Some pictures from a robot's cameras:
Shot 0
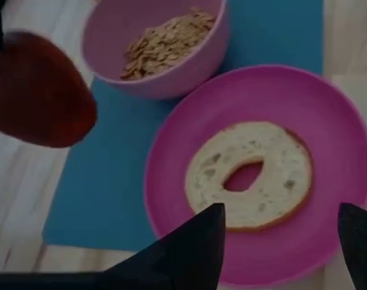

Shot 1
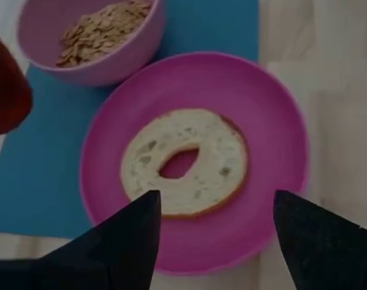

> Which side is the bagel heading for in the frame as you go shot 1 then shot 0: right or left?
right
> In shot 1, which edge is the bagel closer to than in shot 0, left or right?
left
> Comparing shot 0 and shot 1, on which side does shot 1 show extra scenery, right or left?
right
